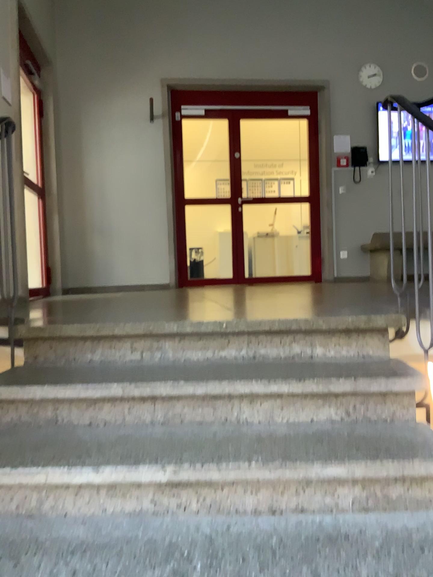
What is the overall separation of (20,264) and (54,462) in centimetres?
110

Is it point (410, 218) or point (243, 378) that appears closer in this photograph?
point (243, 378)

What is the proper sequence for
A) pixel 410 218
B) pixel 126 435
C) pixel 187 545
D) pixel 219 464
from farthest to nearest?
1. pixel 410 218
2. pixel 126 435
3. pixel 219 464
4. pixel 187 545

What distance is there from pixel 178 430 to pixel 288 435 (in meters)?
0.37

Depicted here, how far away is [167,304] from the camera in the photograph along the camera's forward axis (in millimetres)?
2734

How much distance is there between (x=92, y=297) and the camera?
9.84 ft

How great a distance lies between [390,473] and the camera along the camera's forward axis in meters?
1.39

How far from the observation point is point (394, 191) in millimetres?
1989

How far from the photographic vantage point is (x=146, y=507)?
142 cm

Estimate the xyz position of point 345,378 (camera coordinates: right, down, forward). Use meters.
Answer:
(0.47, 0.35, 1.76)

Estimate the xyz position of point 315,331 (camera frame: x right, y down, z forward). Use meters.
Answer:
(0.42, 0.20, 2.01)

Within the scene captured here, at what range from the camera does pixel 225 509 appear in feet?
4.61

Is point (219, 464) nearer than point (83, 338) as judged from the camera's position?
Yes

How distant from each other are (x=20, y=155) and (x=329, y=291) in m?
1.68

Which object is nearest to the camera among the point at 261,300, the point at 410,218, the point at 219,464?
the point at 219,464

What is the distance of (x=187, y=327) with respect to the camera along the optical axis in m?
2.00

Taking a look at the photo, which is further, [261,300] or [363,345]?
[261,300]

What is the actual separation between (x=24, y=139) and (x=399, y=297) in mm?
2682

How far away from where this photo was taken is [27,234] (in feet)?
7.50

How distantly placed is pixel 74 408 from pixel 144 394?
0.85ft

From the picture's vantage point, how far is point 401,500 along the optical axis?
141 centimetres

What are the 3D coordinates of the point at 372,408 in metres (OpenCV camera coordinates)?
(0.55, 0.44, 1.70)

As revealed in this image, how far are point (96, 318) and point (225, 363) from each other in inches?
26.4
